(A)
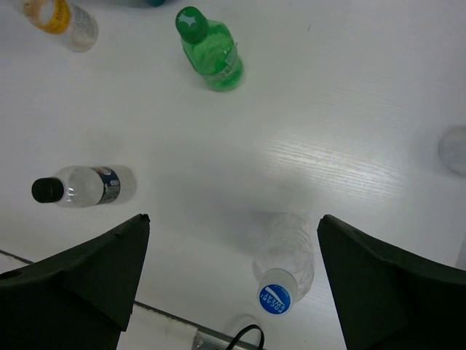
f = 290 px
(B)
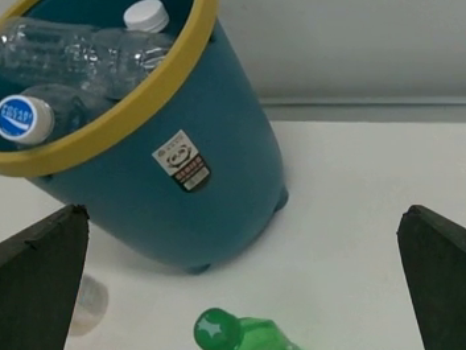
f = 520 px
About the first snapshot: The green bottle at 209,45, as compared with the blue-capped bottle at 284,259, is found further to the left in the image.
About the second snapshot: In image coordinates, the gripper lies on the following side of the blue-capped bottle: right.
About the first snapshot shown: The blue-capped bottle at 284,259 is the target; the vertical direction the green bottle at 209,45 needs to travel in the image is down.
